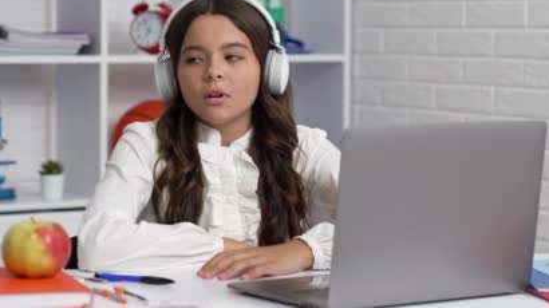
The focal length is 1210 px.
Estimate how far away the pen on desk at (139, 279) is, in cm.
183.8
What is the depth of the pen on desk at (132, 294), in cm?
170.4
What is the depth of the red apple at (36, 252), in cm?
160.6
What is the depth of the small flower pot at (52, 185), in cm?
377.5
